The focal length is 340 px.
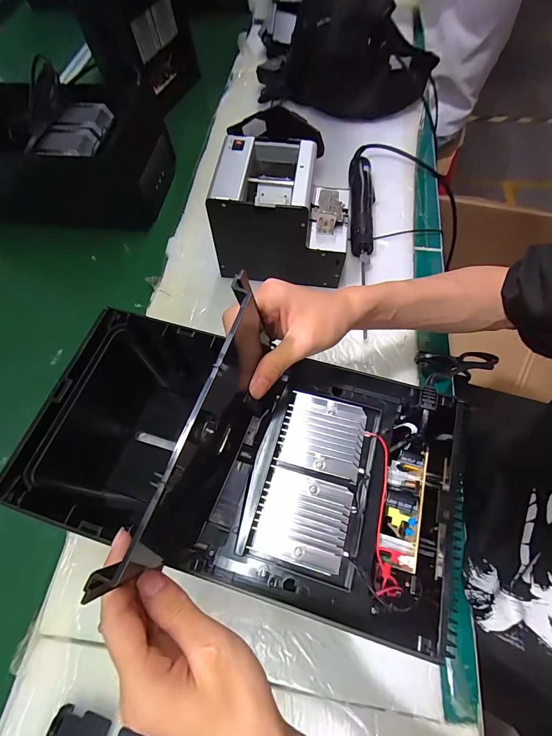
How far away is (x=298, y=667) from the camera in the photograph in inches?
12.68

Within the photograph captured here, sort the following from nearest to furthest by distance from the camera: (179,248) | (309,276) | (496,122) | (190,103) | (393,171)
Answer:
(309,276), (179,248), (393,171), (190,103), (496,122)

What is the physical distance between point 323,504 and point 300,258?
320 mm

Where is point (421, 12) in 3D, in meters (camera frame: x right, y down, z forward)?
(0.338, -0.827, 0.794)

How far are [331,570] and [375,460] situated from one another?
9.8cm

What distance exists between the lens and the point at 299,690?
315mm

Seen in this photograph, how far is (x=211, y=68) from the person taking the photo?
30.79 inches

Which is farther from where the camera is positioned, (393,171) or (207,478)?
(393,171)

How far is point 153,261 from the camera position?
0.607 metres

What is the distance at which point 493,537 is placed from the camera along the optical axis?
346 millimetres

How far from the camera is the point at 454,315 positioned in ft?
1.133

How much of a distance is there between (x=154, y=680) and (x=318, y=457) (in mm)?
196

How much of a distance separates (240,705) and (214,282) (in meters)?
0.476

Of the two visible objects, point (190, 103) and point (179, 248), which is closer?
point (179, 248)

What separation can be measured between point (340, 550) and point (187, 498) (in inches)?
5.34

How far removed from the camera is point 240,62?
0.777 meters

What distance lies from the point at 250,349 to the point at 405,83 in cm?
83.0

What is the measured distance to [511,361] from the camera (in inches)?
32.40

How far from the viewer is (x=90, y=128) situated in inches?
21.46

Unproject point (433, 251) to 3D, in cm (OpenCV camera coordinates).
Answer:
(25.7, -19.0, 55.7)

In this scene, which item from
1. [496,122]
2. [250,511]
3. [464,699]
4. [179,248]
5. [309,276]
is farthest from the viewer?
[496,122]

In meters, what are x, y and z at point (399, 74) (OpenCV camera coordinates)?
(0.258, -0.613, 0.714)
